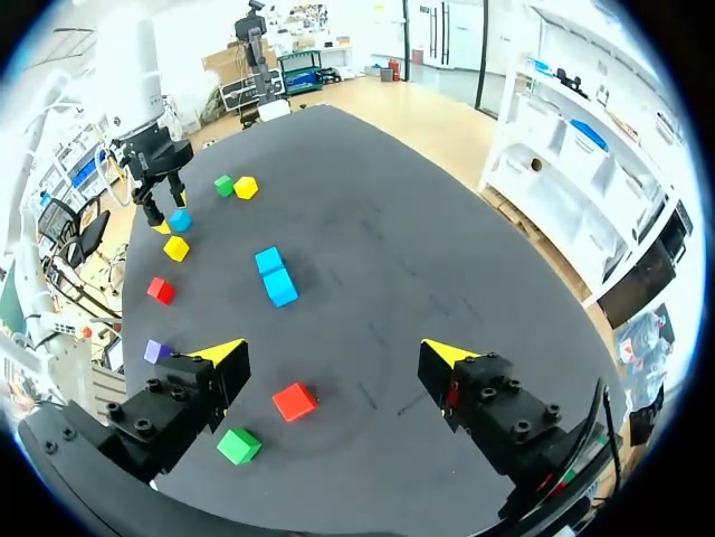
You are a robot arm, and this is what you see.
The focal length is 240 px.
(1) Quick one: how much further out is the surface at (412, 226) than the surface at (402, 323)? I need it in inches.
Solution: 3.2 inches
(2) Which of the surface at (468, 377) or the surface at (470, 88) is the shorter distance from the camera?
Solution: the surface at (468, 377)
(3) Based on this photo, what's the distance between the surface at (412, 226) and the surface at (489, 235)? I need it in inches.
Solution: 5.1 inches
